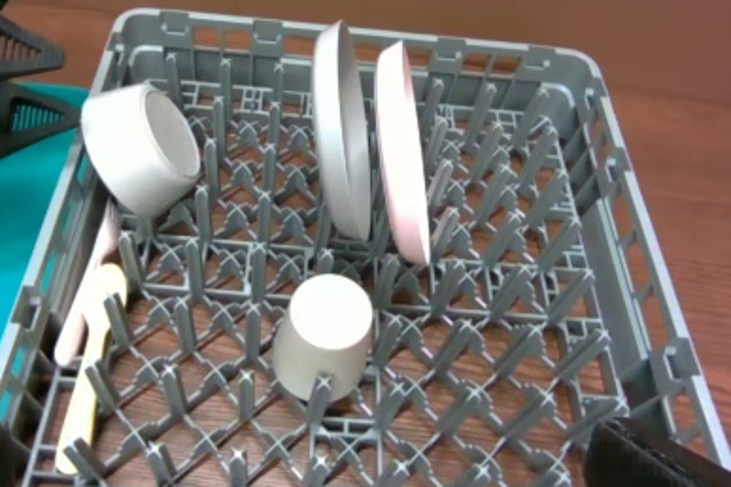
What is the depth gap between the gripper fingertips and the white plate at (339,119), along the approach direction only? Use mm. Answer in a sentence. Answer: It's 348 millimeters.
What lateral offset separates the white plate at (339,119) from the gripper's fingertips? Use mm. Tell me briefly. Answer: From here, 26 millimeters to the right.
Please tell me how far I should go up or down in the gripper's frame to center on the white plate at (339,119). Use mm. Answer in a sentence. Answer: It's 40 millimeters down.
